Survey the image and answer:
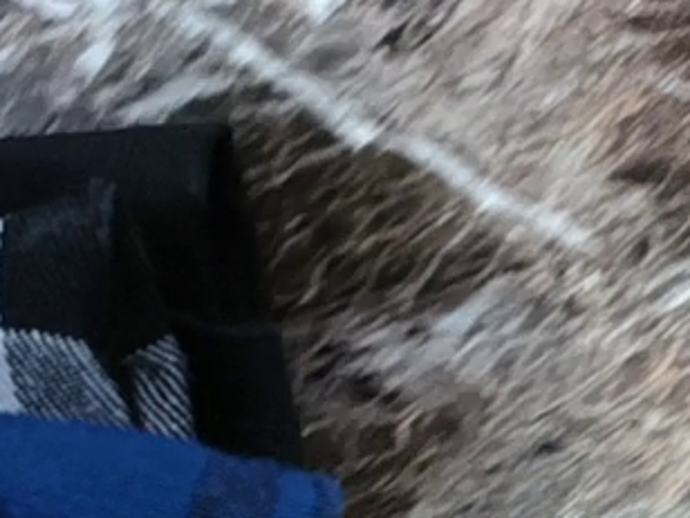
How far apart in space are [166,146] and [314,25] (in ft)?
0.11

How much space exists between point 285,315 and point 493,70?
5.4cm

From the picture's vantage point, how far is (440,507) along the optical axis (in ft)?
0.42

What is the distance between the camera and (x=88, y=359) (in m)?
0.08

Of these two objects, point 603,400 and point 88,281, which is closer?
point 88,281

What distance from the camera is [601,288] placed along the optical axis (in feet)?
0.41

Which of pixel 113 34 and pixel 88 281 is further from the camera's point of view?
pixel 113 34

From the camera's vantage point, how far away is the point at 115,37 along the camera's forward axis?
5.03 inches

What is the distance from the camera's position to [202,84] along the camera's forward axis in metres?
0.13

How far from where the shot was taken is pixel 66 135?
4.85 inches

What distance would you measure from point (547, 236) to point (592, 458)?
3.9 cm

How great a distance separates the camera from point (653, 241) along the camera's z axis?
0.409 ft

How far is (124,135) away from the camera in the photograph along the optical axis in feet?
0.39

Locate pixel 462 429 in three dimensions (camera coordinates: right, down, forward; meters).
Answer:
(0.020, 0.029, 0.126)

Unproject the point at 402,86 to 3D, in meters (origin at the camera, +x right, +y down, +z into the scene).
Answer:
(0.010, -0.029, 0.126)

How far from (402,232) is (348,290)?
0.01 metres

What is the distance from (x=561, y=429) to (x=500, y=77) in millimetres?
60

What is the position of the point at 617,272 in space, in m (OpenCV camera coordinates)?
(0.046, 0.003, 0.125)

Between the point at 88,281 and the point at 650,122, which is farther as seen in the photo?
the point at 650,122

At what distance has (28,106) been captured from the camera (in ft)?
0.42

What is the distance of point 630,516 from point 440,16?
0.306ft
